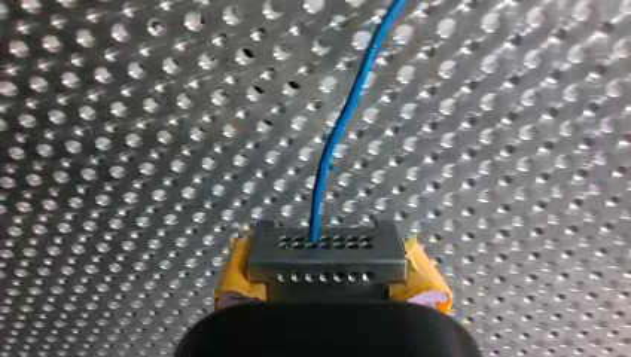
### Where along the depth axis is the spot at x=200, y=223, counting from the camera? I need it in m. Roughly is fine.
0.30

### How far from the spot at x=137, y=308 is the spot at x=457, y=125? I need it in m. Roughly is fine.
0.28

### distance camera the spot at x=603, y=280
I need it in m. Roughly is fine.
0.29

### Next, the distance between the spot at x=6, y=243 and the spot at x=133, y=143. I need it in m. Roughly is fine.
0.15

